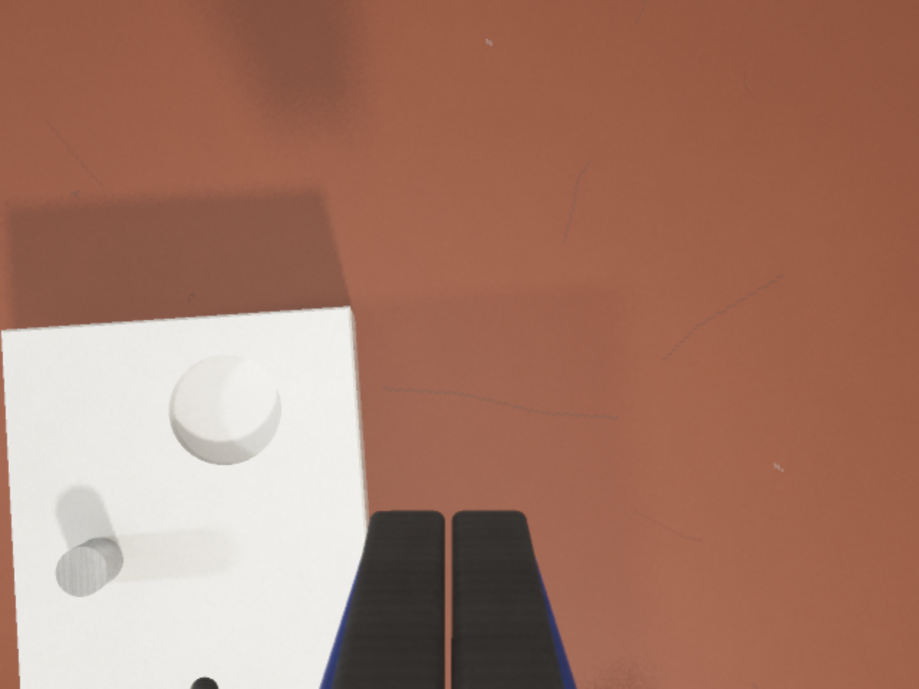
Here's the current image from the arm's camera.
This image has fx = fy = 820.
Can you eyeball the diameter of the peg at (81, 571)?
Approximately 0.3in
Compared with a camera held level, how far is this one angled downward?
Approximately 84 degrees
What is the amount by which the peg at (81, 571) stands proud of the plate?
Approximately 0.4in
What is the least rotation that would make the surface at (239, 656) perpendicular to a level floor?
Approximately 90 degrees
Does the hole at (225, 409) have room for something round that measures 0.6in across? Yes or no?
Yes
